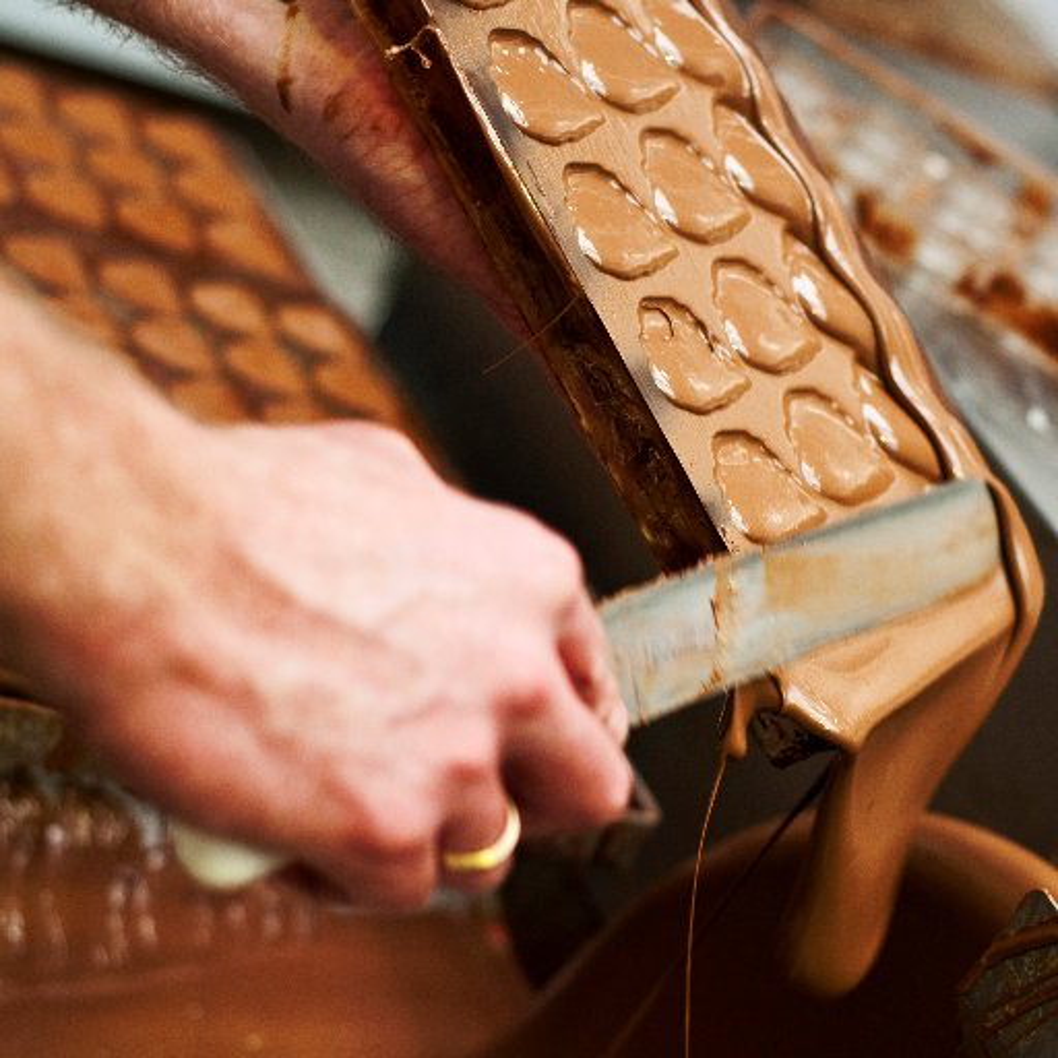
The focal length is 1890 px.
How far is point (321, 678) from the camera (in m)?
0.43
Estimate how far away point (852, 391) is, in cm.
62.4
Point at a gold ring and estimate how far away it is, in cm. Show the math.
Location: (492, 850)
Edge pixels: (455, 870), (519, 825)
Size in pixels = sqrt((519 - 455)^2 + (870 - 825)^2) = 78 px
Actual size ≈ 1.9 cm
Distance from the camera = focal length * actual size / size in pixels = 1890 * 1.9 / 78 = 46.0 cm
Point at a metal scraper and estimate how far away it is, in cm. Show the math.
Location: (749, 618)
Edge pixels: (184, 866), (990, 513)
Size in pixels = sqrt((990 - 184)^2 + (866 - 513)^2) = 880 px
Actual size ≈ 24.5 cm
Distance from the camera = focal length * actual size / size in pixels = 1890 * 24.5 / 880 = 52.6 cm
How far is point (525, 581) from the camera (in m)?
0.45
